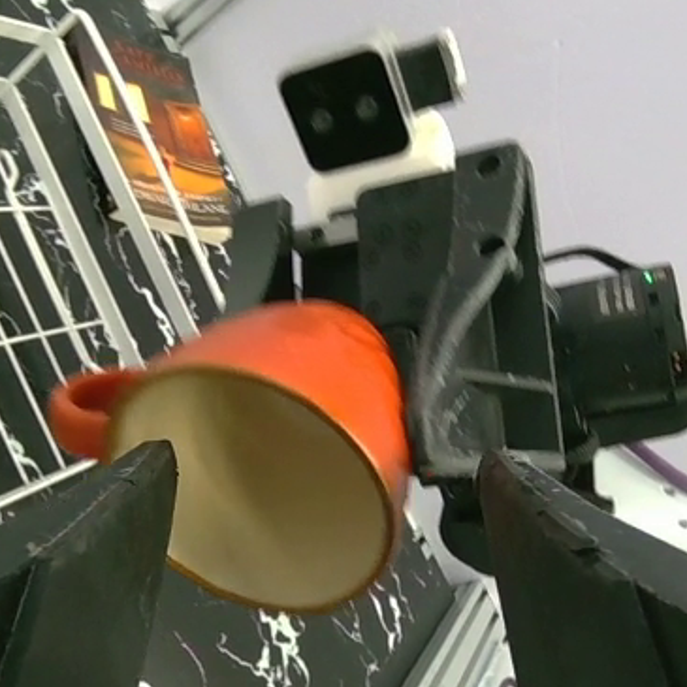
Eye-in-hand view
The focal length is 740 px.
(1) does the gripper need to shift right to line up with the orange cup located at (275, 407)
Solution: No
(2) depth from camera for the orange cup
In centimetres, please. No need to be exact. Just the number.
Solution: 14
